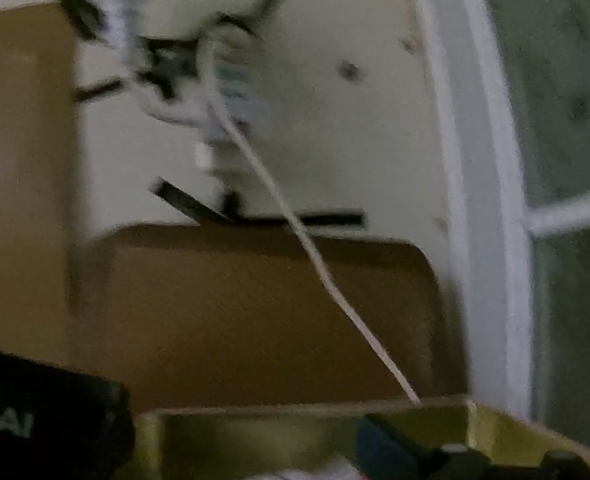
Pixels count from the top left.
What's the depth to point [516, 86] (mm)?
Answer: 489 millimetres
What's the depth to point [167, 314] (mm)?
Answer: 459 millimetres
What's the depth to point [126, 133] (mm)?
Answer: 506 millimetres
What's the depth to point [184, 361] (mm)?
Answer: 451 millimetres
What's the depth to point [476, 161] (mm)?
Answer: 530 millimetres
